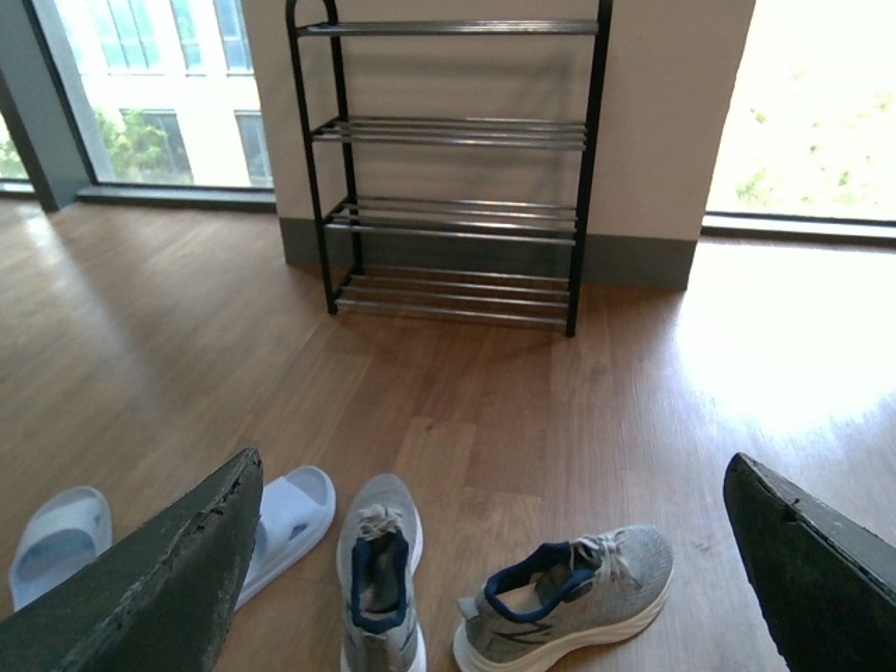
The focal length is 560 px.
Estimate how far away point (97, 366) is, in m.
1.025
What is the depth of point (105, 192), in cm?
184.2
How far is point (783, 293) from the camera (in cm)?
127.1
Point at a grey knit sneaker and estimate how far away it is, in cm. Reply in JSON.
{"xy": [585, 591], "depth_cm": 55.7}
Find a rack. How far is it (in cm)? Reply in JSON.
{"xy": [508, 297], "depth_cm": 125.5}
